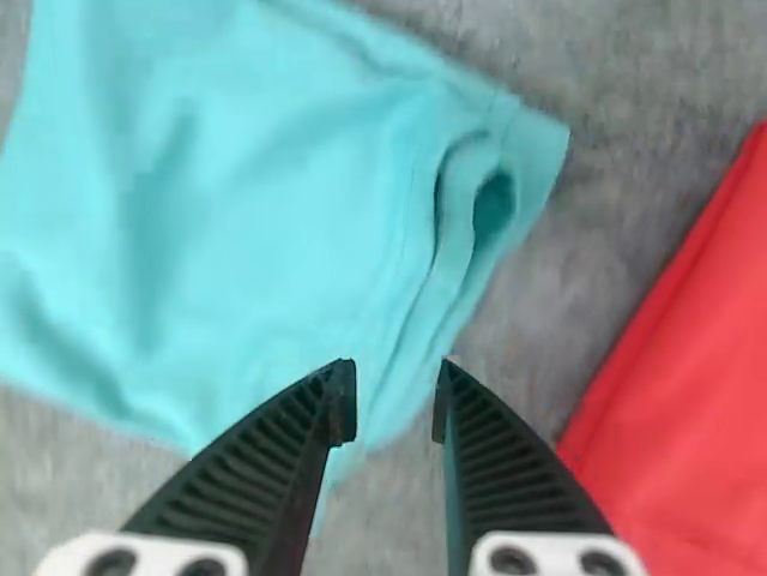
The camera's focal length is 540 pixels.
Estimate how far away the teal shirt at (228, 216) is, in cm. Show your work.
Actual size: about 17.9 cm
Edges: (8, 130), (471, 312)
Apparent size = sqrt((471 - 8)^2 + (312 - 130)^2) = 497 px
Distance = focal length * actual size / apparent size = 540 * 17.9 / 497 = 19.4 cm
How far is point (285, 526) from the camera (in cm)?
8.5
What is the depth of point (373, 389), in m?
0.22
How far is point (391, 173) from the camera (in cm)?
19.6
